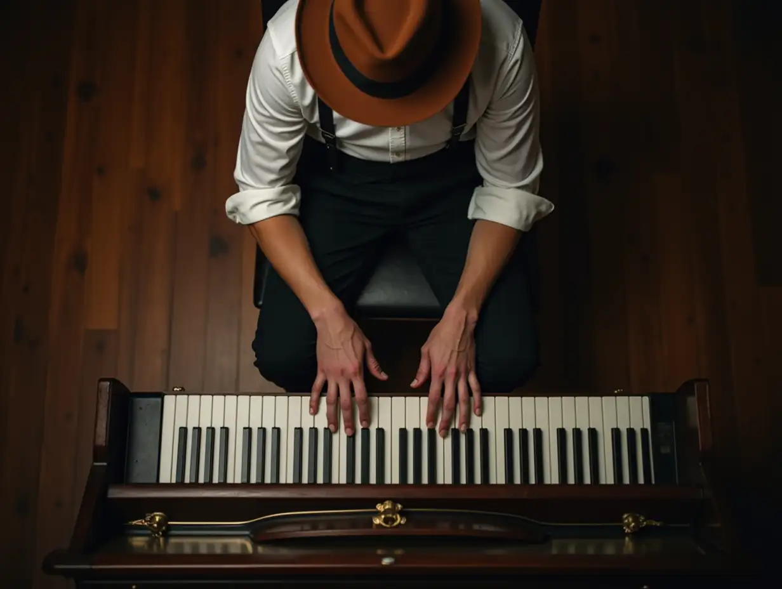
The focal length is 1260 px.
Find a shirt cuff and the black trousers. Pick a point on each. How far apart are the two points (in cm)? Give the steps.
Shirt cuff: at (508, 206), depth ~ 219.6 cm
Black trousers: at (356, 250), depth ~ 228.9 cm
Gap in the image plane ~ 27.8 cm
Depth gap = 228.9 - 219.6 = 9.3 cm
Total distance = sqrt(gap in the image plane**2 + depth gap**2) = sqrt(27.8**2 + 9.3**2) = 29.3 cm
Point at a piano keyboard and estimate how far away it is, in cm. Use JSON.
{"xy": [418, 448], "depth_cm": 194.4}
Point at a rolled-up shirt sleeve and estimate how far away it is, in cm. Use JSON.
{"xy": [511, 145], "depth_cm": 216.8}
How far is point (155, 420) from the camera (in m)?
1.957
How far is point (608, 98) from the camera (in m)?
3.016
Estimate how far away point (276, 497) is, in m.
1.864
